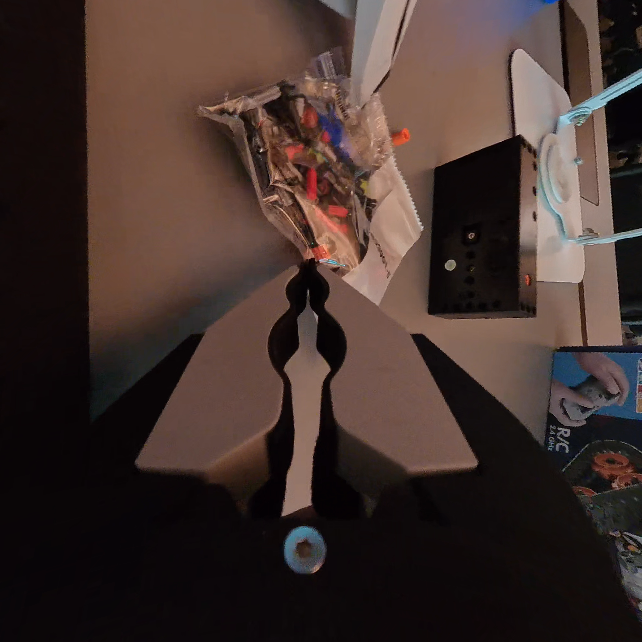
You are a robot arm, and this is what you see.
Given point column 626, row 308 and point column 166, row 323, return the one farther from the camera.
Point column 626, row 308
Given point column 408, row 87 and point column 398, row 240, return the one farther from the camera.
Point column 408, row 87
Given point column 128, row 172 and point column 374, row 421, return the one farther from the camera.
Point column 128, row 172
